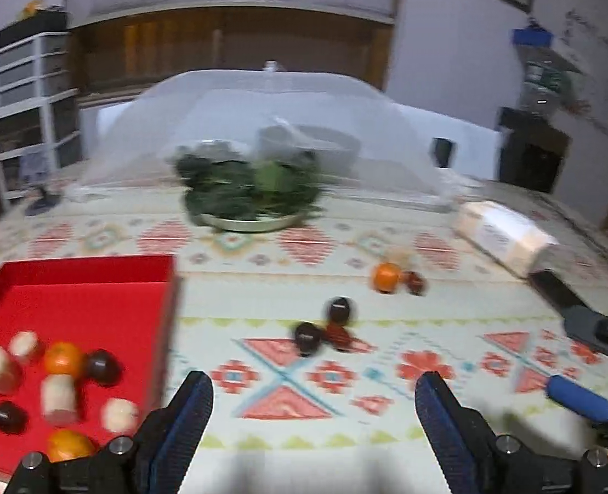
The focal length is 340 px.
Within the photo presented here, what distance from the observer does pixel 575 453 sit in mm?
185

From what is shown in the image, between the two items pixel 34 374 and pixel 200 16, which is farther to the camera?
pixel 200 16

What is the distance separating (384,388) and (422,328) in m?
0.09

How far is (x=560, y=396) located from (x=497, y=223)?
332mm

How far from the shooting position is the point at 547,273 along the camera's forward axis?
420 mm

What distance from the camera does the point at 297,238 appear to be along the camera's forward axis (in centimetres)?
43.9

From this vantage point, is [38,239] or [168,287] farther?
[38,239]

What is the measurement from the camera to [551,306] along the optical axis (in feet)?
1.22

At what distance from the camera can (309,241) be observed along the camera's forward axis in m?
0.44

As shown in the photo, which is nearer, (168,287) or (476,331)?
(168,287)

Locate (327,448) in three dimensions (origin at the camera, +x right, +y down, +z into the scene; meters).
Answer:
(0.015, 0.139, 0.204)

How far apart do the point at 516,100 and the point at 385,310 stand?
181.1cm

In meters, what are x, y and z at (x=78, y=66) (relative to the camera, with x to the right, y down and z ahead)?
(-1.121, -0.943, 1.228)

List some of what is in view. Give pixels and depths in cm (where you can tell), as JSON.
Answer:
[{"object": "dark red fruit", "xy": [415, 282], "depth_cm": 35.6}, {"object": "black bar", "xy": [559, 288], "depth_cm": 39.1}, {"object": "red tray", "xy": [98, 293], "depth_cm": 30.7}, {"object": "clear mesh food cover", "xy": [274, 101]}, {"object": "white pack", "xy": [504, 238], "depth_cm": 42.8}]

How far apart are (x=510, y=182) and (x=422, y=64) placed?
71.8 centimetres

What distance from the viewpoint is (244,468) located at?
18.5cm

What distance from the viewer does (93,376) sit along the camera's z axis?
20.9cm

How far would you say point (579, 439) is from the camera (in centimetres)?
19.8
